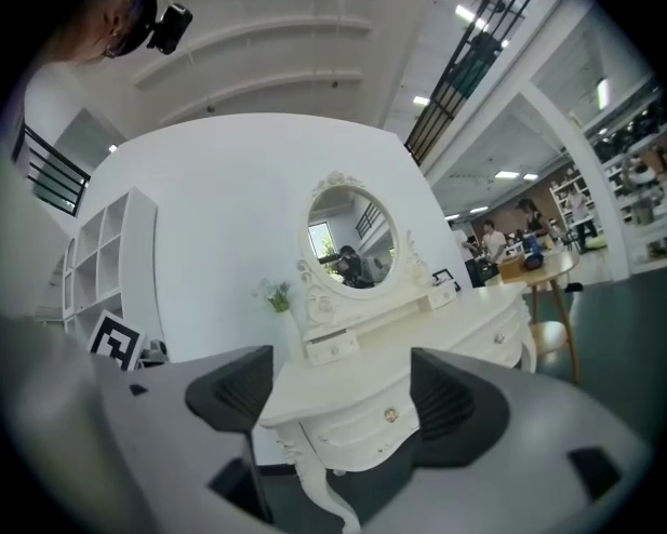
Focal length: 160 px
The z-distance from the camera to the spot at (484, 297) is 50.6 cm.
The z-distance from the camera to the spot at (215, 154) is 86.7 cm.
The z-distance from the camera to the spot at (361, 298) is 73.1 cm.
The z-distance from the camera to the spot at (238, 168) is 85.7 cm.
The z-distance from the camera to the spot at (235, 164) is 86.1 cm.
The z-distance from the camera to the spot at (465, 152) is 190.9 cm.
